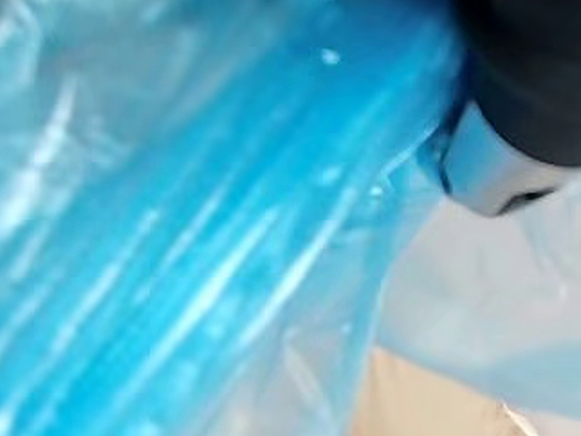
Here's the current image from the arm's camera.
Let me know the depth of the spot at (64, 422).
Answer:
Roughly 94 mm
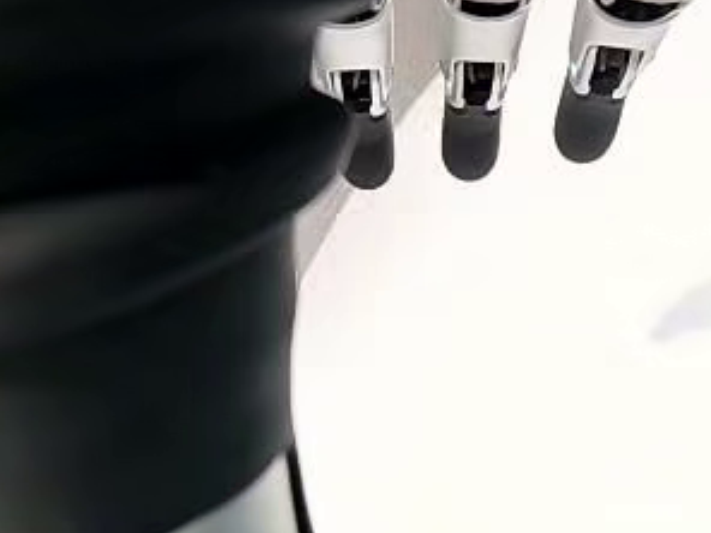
Let me know the depth of the spot at (246, 87).
Answer:
Roughly 56 mm
